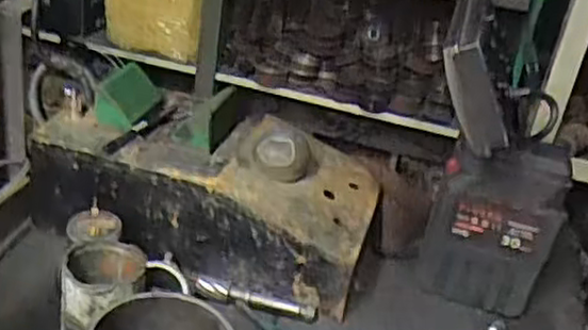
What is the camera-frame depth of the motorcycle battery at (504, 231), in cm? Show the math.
Edges: (547, 143), (487, 312)
Real span parallel to the image plane: about 17.5 cm
Apparent span = sqrt((547 - 487)^2 + (312 - 143)^2) = 179 px
Focal length: about 750 px
Distance = focal length * real span / apparent span = 750 * 17.5 / 179 = 73.3 cm
